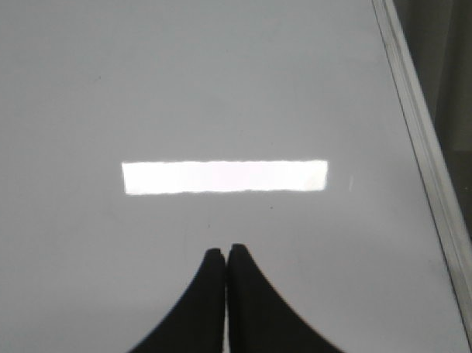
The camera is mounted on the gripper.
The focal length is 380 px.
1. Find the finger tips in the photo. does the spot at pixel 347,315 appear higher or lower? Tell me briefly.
In the photo, the spot at pixel 347,315 appears lower than the finger tips.
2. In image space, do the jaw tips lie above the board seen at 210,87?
No.
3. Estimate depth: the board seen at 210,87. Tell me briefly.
31.5 cm from the camera.
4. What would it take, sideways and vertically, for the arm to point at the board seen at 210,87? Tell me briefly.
1.2 cm left and 2.6 cm up, roughly.
